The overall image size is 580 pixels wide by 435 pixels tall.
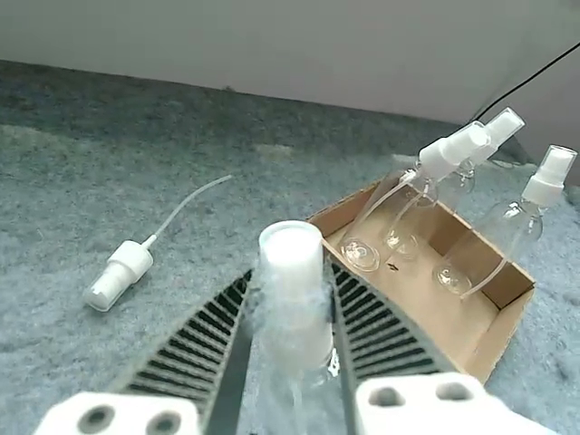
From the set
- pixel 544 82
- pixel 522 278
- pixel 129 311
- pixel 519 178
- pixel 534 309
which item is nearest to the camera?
pixel 129 311

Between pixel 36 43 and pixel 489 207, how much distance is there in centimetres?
51.1

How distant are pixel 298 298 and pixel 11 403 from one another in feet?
0.572

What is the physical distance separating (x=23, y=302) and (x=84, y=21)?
0.870ft

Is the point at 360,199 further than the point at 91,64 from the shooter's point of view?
No

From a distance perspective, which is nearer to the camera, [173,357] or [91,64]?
[173,357]

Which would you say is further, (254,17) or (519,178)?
(519,178)

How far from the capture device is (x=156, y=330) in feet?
0.809

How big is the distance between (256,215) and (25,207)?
0.165 m

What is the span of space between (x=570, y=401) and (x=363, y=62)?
0.405 metres

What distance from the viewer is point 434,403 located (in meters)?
0.071

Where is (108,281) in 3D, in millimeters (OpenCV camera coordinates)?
(-106, 38, 240)

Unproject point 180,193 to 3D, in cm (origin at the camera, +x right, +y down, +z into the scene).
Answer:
(-8.9, -1.9, 33.2)

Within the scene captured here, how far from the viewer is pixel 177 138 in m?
0.379

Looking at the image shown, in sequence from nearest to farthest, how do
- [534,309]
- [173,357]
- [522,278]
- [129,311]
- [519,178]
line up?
1. [173,357]
2. [129,311]
3. [522,278]
4. [534,309]
5. [519,178]

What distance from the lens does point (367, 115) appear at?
21.84 inches

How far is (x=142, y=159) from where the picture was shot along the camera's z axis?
1.128ft

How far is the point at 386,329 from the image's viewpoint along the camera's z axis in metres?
0.095

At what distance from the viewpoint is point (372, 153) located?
49.0 centimetres

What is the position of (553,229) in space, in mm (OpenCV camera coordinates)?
(334, 16, 521)

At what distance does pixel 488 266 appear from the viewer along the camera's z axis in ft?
1.155

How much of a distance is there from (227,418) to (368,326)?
3.8cm

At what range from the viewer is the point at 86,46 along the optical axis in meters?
0.385
